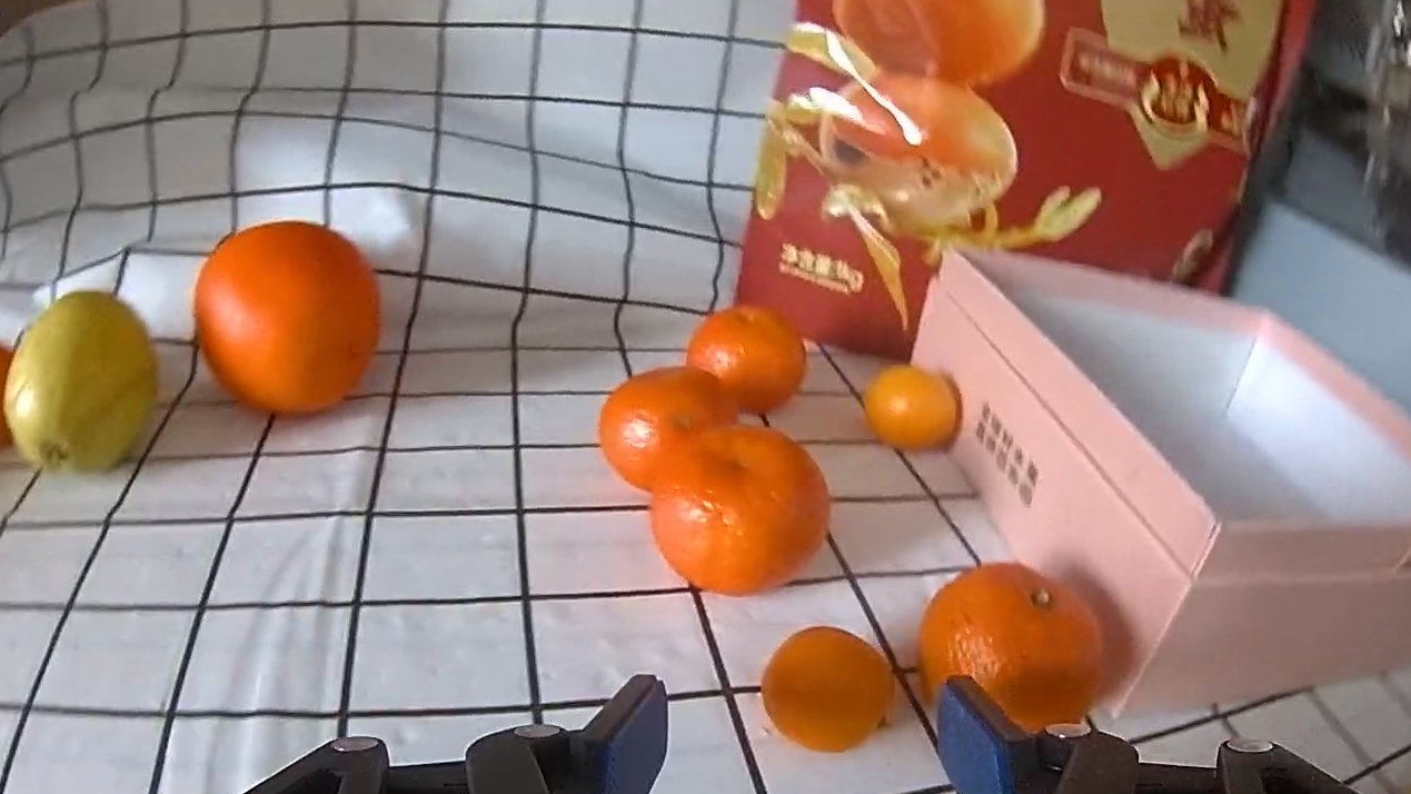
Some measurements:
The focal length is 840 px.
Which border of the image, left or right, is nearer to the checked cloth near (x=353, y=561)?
Left
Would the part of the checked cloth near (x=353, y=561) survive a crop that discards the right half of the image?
Yes
